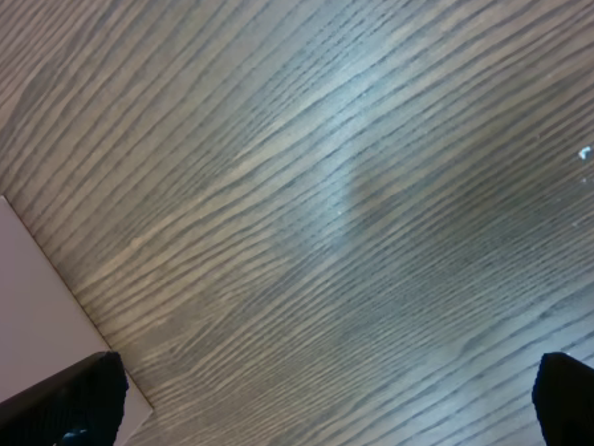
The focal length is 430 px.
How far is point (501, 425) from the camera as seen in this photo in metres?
0.251

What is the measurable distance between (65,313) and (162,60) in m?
0.180

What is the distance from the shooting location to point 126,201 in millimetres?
283

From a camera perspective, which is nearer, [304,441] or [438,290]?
[438,290]

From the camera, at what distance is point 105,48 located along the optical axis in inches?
10.36

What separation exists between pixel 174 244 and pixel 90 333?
9.3 cm

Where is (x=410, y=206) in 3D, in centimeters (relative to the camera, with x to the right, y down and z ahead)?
(6.3, -0.9, 23.6)

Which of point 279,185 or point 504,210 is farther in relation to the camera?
point 279,185

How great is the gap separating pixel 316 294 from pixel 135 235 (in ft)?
0.408

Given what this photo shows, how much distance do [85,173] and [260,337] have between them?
6.13 inches

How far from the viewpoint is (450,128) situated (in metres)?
0.222

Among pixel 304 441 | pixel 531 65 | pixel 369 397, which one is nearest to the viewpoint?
pixel 531 65

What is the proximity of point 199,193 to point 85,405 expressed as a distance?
19.3 centimetres

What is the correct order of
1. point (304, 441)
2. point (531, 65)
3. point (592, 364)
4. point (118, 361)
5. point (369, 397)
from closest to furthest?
1. point (118, 361)
2. point (531, 65)
3. point (592, 364)
4. point (369, 397)
5. point (304, 441)

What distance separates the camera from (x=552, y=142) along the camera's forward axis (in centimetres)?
21.0

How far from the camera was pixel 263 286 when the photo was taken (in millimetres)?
271

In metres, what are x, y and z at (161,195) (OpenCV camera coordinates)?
(-0.085, -0.017, 0.276)

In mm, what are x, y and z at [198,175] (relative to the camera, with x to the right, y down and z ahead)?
(-60, -29, 266)

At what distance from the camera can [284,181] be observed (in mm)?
252

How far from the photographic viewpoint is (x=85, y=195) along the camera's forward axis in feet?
0.954

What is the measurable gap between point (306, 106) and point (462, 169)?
0.299 feet

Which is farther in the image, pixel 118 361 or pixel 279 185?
pixel 279 185

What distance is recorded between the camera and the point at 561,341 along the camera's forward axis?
0.231 metres
